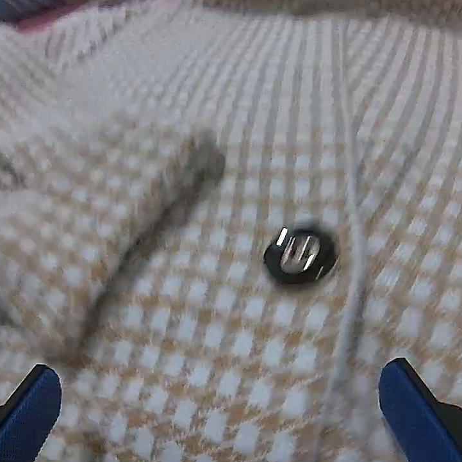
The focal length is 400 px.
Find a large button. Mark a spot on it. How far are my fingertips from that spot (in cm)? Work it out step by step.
Where the fingertips would meet: pixel (223, 371), depth: about 12.9 cm
Large button: pixel (301, 255), depth: about 13.2 cm
Forward = object depth - fingertip depth = 13.2 - 12.9 = 0.3 cm
Right of the fingertips: about 2.6 cm
Down from the fingertips: about -3.9 cm
Distance = sqrt(forward^2 + right^2 + down^2) = sqrt(0.3^2 + 2.6^2 + (-3.9)^2) = 4.7 cm
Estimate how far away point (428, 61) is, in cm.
20.8
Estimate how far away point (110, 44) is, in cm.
31.2
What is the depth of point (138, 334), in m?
0.13
